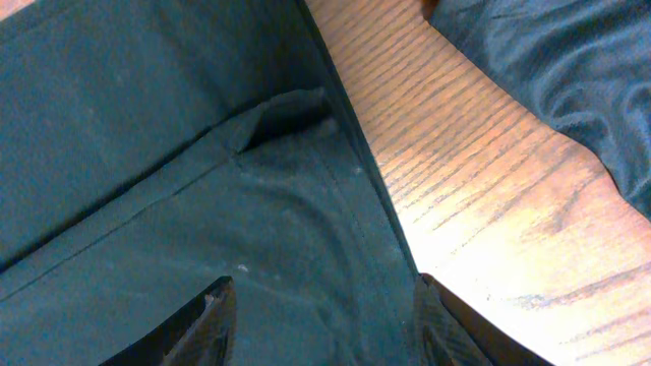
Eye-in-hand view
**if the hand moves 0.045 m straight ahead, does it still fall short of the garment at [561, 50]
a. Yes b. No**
a. Yes

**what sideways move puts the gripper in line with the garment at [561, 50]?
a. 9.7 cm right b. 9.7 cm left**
a. 9.7 cm right

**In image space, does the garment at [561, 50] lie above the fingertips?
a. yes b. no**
a. yes

